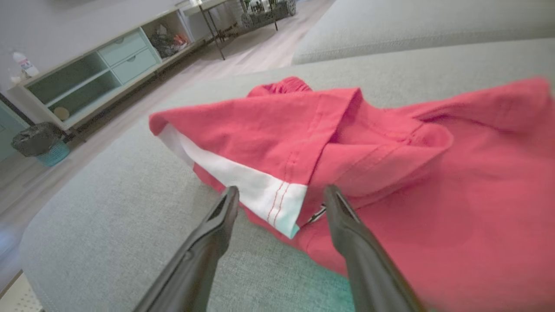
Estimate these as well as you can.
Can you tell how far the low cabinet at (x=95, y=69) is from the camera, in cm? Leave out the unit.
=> 172.6
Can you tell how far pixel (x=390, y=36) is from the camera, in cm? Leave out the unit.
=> 43.9
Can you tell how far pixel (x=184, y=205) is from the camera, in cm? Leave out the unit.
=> 20.6
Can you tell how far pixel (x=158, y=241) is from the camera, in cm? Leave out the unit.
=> 19.1
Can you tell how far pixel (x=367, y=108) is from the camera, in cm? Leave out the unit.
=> 13.6
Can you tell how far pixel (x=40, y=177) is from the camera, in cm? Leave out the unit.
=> 142.4
